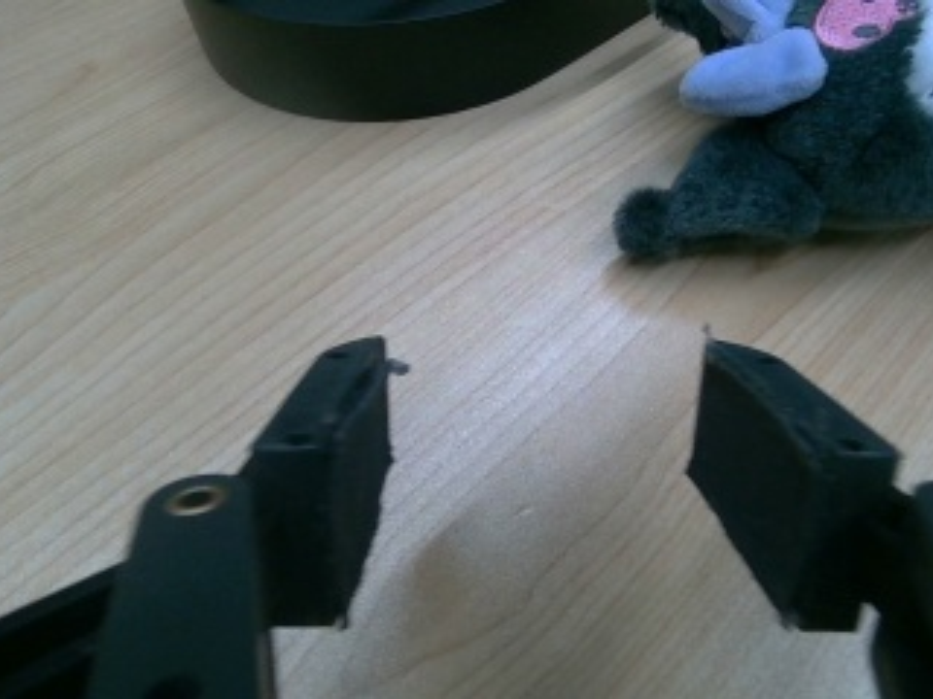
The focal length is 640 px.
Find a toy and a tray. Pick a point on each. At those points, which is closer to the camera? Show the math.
Toy: pixel (873, 144), depth ≈ 12.9 cm
Tray: pixel (421, 68), depth ≈ 18.3 cm
Comparison: 12.9 < 18.3
Closer: toy
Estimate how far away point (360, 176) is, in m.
0.18
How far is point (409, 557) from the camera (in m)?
0.12
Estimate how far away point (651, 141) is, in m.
0.18
